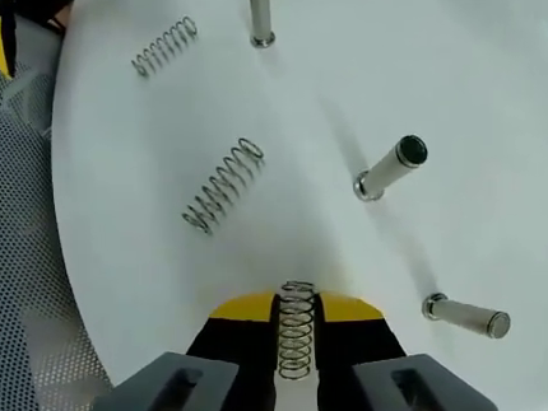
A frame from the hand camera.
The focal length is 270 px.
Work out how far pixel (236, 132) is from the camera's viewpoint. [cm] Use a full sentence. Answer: The camera is separated from pixel (236, 132) by 14.7 cm.
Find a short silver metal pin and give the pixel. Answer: (465, 314)
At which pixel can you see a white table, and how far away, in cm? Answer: (481, 42), 15.5 cm
